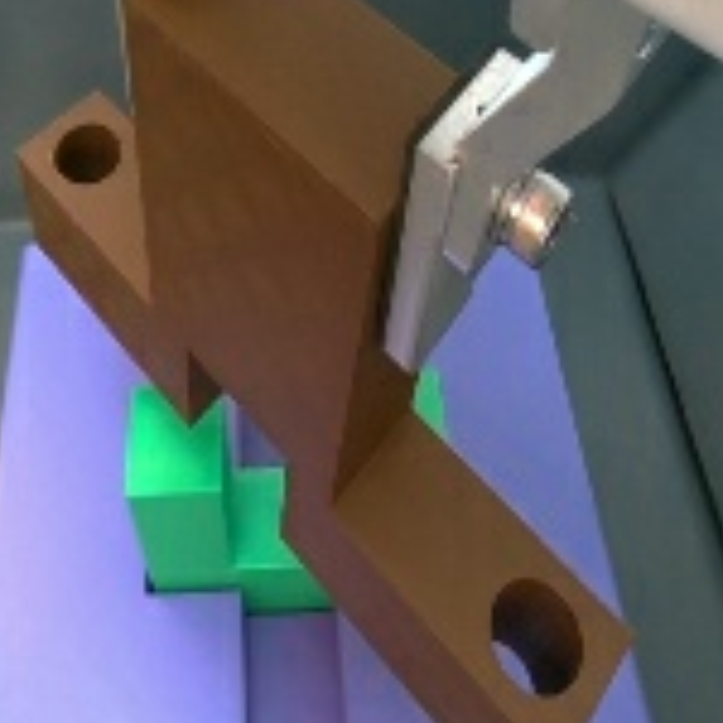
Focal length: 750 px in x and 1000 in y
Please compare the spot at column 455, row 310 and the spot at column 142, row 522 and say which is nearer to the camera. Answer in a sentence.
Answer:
The spot at column 455, row 310 sits closer.
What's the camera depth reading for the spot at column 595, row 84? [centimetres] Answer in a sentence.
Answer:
Its depth is about 9.9 cm.
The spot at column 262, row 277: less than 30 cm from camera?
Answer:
yes
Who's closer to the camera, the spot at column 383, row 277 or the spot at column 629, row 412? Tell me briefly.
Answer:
Going with the spot at column 383, row 277.
